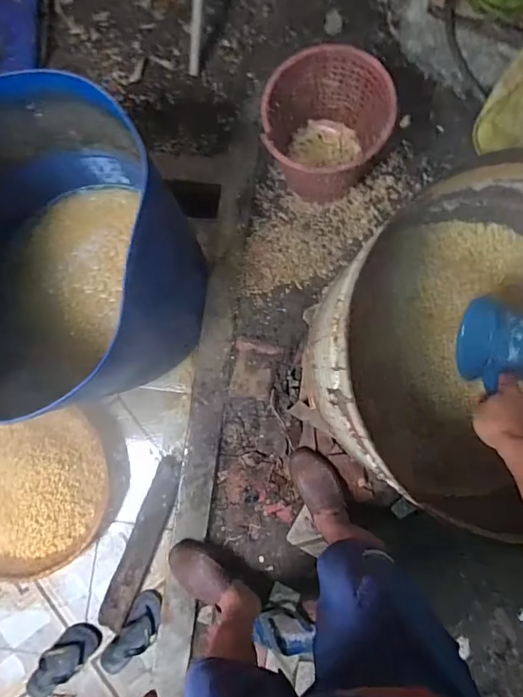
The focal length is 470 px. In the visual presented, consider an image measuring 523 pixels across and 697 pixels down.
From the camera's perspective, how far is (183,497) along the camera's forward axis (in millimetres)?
1244

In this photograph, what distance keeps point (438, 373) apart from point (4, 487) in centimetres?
115.0

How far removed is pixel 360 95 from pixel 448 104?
0.959 feet

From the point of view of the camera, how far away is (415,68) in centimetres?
127.5

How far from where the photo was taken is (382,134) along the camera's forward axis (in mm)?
1040

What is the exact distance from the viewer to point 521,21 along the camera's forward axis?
1.202 meters

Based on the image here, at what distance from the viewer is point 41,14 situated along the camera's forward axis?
1276mm

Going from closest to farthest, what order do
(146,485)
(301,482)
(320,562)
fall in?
(320,562)
(301,482)
(146,485)

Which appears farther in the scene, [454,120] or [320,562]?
[454,120]

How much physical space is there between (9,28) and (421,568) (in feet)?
6.159

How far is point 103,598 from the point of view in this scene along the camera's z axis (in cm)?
134.5

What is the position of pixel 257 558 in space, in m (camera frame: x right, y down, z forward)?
(-0.011, 0.568, 1.262)

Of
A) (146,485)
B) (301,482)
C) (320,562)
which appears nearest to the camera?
(320,562)

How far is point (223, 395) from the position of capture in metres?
1.241

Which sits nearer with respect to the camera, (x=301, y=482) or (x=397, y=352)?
(x=397, y=352)

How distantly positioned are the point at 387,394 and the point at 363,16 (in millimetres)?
1075

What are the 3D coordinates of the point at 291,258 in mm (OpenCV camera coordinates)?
(79, -241, 1250)

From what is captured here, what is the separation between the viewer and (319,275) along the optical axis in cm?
125.2

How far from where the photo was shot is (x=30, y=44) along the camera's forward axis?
1.271 metres

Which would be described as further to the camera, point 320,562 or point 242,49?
point 242,49

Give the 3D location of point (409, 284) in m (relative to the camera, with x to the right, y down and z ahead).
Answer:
(0.303, -0.131, 0.959)

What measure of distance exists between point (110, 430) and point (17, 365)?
31.6 cm

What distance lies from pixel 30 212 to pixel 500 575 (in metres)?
1.630
